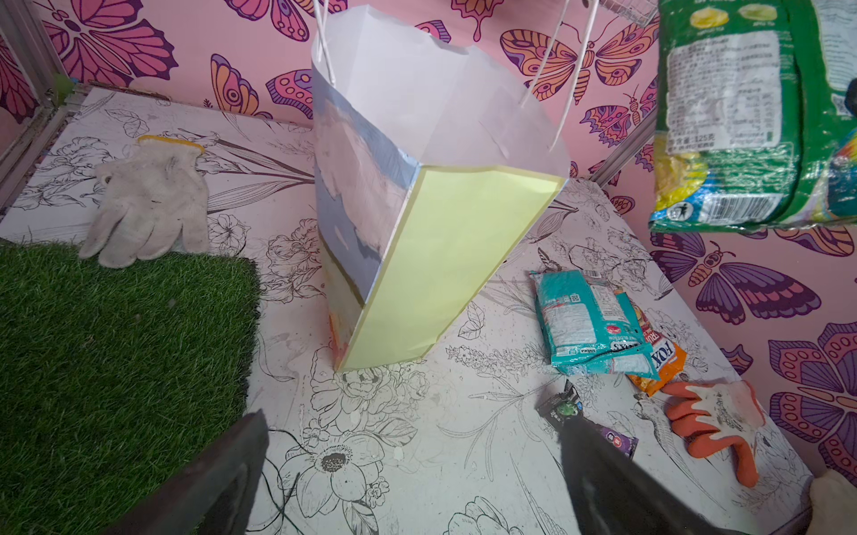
Q1. If the gripper pulled the grey-white glove sideways toward itself, which way would the grey-white glove slide, right or left, from the camera's view?
A1. right

Q2. Rotate this image 180 degrees: would the green packet at x=731, y=115 then appear lower than the grey-white glove?
A2. yes

Q3. Cropping away the half of the image with the green packet at x=731, y=115, which half would be kept, left or right?
A3. left

Q4. Sliding the camera sideways to centre the grey-white glove, which way should it move, right or left?
A4. left

Q5. A gripper starting at the camera moves straight at a fixed speed. Which of the green packet at x=731, y=115 or the grey-white glove takes less time to reach?
A5. the green packet

Q6. After mirroring the image left-to-right, which would appear higher, the green packet at x=731, y=115 or the grey-white glove?
A6. the green packet

